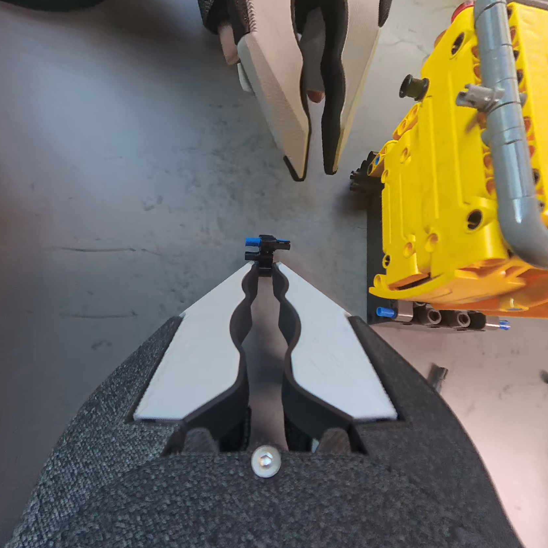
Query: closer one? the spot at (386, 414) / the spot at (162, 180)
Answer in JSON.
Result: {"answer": "spot at (386, 414)"}
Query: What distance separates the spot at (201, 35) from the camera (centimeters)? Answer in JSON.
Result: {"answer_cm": 19.8}
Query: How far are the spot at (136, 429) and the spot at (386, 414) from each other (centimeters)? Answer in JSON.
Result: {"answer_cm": 5.9}
